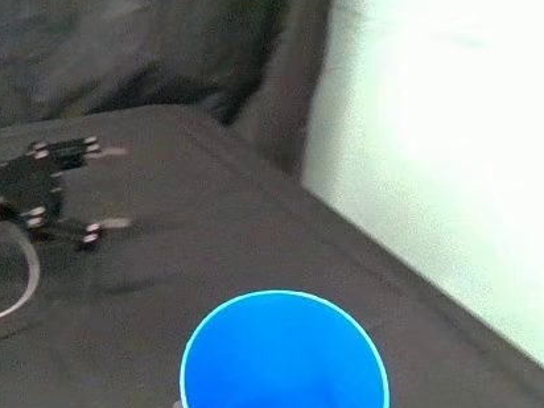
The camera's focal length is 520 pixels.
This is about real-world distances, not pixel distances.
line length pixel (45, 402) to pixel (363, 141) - 75.0 cm.
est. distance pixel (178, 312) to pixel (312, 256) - 16.3 cm.
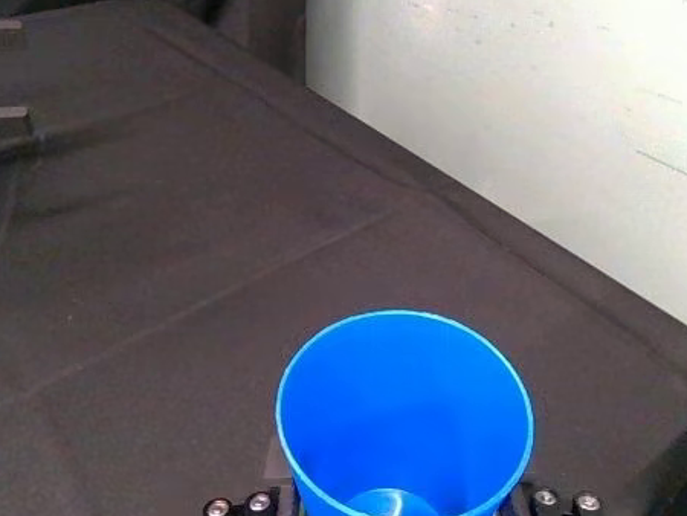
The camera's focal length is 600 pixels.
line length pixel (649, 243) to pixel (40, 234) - 60.5 cm.
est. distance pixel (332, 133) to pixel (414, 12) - 38.1 cm.
